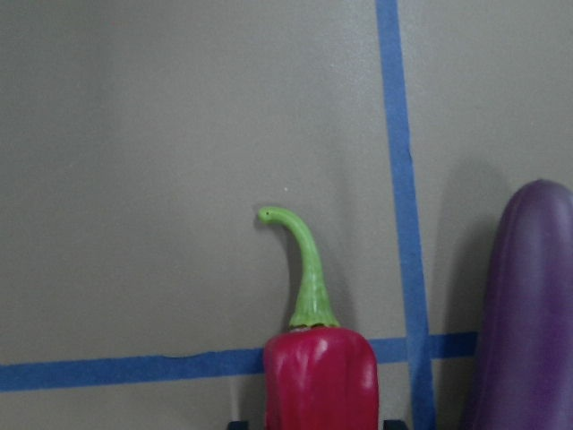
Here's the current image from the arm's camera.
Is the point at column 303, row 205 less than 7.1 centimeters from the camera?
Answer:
No
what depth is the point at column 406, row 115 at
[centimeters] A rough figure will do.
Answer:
18 centimeters
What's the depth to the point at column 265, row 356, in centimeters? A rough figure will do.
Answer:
14 centimeters
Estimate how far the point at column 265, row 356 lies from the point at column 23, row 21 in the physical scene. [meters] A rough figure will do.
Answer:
0.16 meters
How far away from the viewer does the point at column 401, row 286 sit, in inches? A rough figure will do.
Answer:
7 inches
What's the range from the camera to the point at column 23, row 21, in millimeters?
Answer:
170 millimeters
